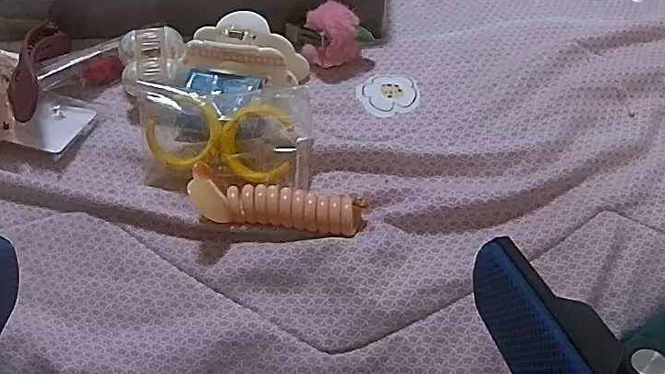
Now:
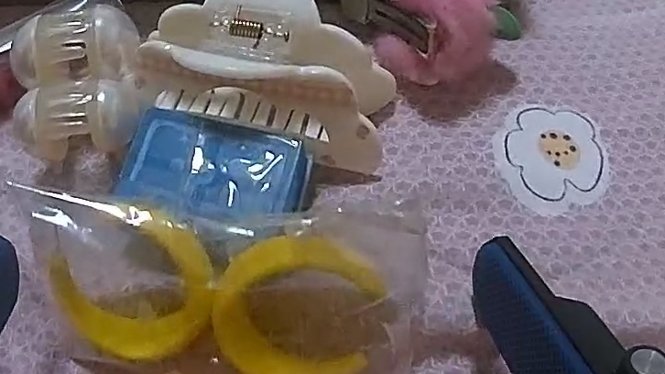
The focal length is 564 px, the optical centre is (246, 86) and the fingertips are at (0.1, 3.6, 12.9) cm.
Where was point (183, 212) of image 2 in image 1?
[209, 97]
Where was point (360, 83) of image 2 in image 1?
[288, 58]
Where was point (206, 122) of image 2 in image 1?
[217, 73]
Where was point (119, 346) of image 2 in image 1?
[176, 161]
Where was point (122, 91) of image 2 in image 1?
[177, 64]
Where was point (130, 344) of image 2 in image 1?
[182, 159]
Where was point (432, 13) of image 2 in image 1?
[324, 28]
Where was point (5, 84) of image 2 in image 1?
[110, 67]
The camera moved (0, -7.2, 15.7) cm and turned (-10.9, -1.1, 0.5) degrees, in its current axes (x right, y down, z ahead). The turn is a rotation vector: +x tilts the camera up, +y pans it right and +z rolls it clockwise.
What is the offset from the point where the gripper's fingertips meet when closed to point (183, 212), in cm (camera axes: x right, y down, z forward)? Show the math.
In image 1: (209, 97)
Lens distortion: small
With the camera's turn undone = (209, 97) rotated by (10.9, 1.1, -0.5) degrees = (219, -11)
Disparity in y = -11 − 212 = -223 px
Pixels from centre = -11 − 86 = -97 px
Depth = (focal length × move down − pixels from centre × move ahead) ÷ disparity = (564 × (-7.2) − (-97) × 15.7) ÷ (-223) = (-4060.8 − (-1522.9)) ÷ (-223) = -2537.9 ÷ (-223) = 11.4 cm
Right of the camera = (x − centre x) × depth ÷ focal length = (183 − 246) × 11.4 ÷ 564 = -1.3 cm
Down from the camera = (y − centre y) × depth ÷ focal length = (212 − 86) × 11.4 ÷ 564 = 2.5 cm
From the fingertips = (right, down, depth) − fingertips = (-1.3, 2.5, 11.4) − (0.1, 3.6, 12.9) = (-1.4, -1.1, -1.5) cm
Would closing now pinch that exact spot? maybe
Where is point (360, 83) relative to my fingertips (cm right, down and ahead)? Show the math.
In image 1: (288, 58)
Lens distortion: small
With the camera's turn undone = (288, 58) rotated by (10.9, 1.1, -0.5) degrees = (300, -52)
Disparity in y = -52 − 83 = -135 px
Pixels from centre = -52 − 86 = -138 px
Depth = (focal length × move down − pixels from centre × move ahead) ÷ disparity = (564 × (-7.2) − (-138) × 15.7) ÷ (-135) = (-4060.8 − (-2166.6)) ÷ (-135) = -1894.2 ÷ (-135) = 14.0 cm
Right of the camera = (x − centre x) × depth ÷ focal length = (360 − 246) × 14.0 ÷ 564 = 2.8 cm
Down from the camera = (y − centre y) × depth ÷ focal length = (83 − 86) × 14.0 ÷ 564 = -0.1 cm
From the fingertips = (right, down, depth) − fingertips = (2.8, -0.1, 14.0) − (0.1, 3.6, 12.9) = (2.7, -3.7, 1.1) cm
Would closing now pinch that exact spot? no
